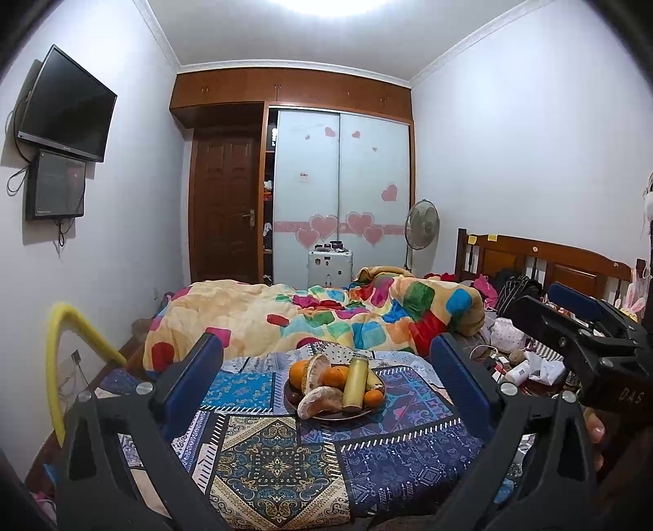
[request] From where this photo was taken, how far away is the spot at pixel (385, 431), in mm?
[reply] 336mm.
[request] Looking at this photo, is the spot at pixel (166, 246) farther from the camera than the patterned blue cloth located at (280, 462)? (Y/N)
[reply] Y.
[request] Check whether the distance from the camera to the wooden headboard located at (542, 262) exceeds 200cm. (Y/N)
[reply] N.
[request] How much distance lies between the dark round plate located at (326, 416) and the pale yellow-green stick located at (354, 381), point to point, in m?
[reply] 0.080m.
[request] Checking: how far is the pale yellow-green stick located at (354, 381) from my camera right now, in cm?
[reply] 40.4cm.
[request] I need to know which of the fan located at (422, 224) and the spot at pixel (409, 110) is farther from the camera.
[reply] The spot at pixel (409, 110).
